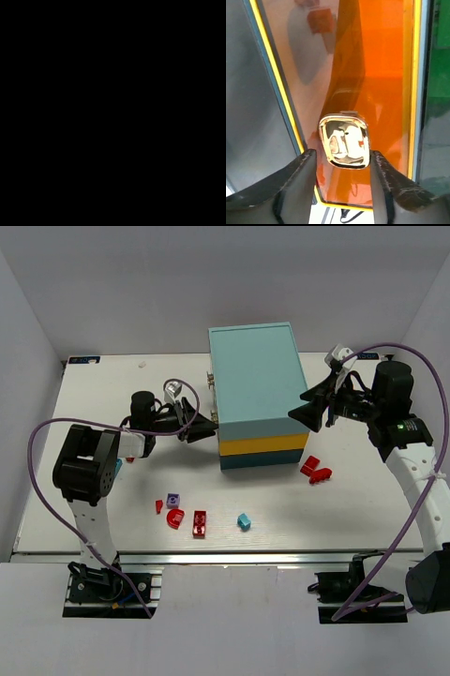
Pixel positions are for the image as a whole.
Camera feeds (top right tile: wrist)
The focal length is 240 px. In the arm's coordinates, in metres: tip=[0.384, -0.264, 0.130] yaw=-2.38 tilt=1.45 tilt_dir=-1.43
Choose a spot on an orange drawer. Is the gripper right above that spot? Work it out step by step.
Orange drawer: at (374, 57)
Spot straight below the gripper: (342, 154)
Offset right in the image ≈ -0.035 m, after correcting for the viewing angle (in raw pixels, the point is right of the landing spot)
Offset up in the image ≈ 0.047 m
Image right, in the arm's axes = (cos(yaw), sin(yaw)) = (cos(-2.38), sin(-2.38)) = (-0.724, -0.690)
Image up, in the arm's axes = (-sin(yaw), cos(yaw)) = (0.690, -0.724)
Move = offset right × image right + offset up × image up = -0.035 × (-0.724, -0.690) + 0.047 × (0.690, -0.724) = (0.058, -0.010) m
Target = tip + move = (0.384, -0.264) + (0.058, -0.010) = (0.442, -0.274) m
Length of the move = √(0.058² + (-0.010)²) = 0.059 m
Lined up (within 0.02 m)? 0.059 ≥ 0.02, so no
